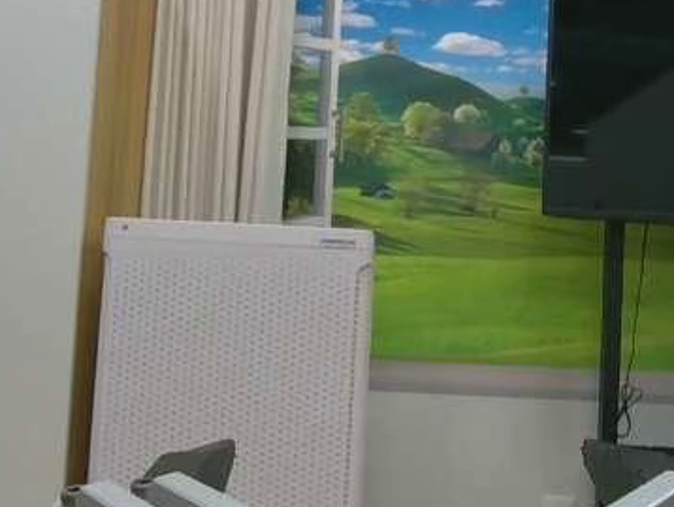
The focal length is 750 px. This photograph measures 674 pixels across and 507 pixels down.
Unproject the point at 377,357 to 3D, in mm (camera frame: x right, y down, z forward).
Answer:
(109, 280, 1988)

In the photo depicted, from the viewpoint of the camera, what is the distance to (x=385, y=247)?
200.9 cm

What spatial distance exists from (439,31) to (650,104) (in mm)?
618

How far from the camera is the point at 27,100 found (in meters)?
1.615

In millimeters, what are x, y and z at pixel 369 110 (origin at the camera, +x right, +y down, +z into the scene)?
(91, -390, 2051)

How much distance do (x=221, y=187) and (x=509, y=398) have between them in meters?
0.933

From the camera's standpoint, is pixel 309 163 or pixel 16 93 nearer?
pixel 16 93

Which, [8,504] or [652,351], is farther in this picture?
[652,351]

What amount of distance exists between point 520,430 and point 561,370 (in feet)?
0.640

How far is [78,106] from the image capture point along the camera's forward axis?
1.606 m

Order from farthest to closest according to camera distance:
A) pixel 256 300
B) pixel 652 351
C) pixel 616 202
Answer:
1. pixel 652 351
2. pixel 616 202
3. pixel 256 300

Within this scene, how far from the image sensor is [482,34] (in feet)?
6.706

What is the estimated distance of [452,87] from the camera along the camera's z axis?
2.037 metres

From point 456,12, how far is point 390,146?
41.5 centimetres

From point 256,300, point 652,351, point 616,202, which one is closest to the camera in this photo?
point 256,300

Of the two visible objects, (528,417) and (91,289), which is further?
(528,417)

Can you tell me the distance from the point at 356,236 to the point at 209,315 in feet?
1.107

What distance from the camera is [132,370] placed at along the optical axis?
1.512 m

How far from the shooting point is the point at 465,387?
1961mm

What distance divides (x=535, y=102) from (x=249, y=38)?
2.569ft

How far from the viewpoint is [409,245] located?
6.587 feet

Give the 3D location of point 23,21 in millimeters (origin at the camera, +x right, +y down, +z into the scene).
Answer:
(-669, -494, 1634)

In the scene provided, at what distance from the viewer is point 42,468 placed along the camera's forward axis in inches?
60.48
